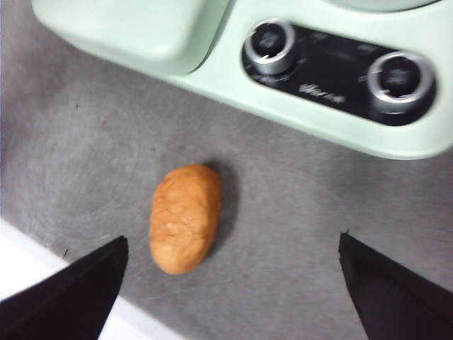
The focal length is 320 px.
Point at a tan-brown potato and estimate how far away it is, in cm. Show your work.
Location: (185, 219)
Edge pixels: (176, 273), (192, 165)
Size in pixels = √((192 − 176)² + (273 − 165)²) = 109 px
True size ≈ 8.7 cm
Distance from the camera = focal length × true size ÷ size in pixels = 320 × 8.7 ÷ 109 = 25.5 cm
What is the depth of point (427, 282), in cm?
8.5
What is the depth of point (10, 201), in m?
0.364
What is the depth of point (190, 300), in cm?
28.8
